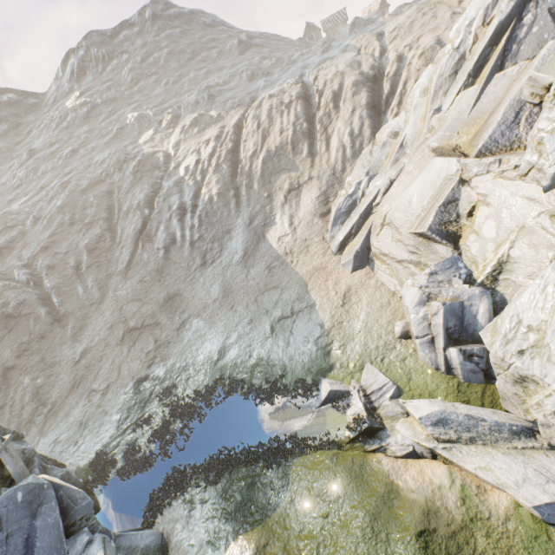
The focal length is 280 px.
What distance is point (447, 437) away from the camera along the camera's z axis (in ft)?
30.6

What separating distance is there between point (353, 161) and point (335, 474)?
22.8m

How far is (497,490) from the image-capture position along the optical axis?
7.88m

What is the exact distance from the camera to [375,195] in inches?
756

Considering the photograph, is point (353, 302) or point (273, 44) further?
point (273, 44)

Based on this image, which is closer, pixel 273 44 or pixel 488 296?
pixel 488 296

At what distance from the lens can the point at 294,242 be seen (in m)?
22.7

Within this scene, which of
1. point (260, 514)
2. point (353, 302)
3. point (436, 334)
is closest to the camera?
point (260, 514)

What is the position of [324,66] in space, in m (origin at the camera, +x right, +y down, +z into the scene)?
(6.25, -27.94, 36.72)

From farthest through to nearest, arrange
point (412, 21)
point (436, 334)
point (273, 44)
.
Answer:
point (273, 44) → point (412, 21) → point (436, 334)

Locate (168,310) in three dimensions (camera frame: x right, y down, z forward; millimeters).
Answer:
(-9161, 2737, 23359)

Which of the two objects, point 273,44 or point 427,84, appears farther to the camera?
point 273,44

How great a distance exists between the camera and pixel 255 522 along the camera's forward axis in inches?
381

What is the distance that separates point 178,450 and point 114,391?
7893mm

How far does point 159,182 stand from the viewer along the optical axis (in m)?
36.0

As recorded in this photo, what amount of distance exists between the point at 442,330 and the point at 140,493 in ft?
51.7

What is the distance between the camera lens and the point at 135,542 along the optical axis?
33.7 ft

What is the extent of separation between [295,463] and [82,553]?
711 cm

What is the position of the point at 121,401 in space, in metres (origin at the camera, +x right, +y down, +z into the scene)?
(-10.24, 8.18, 18.25)

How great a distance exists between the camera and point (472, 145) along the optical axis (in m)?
13.5

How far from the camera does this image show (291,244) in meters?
22.7

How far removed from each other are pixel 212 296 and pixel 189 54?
80214 millimetres

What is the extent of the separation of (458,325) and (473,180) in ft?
22.2
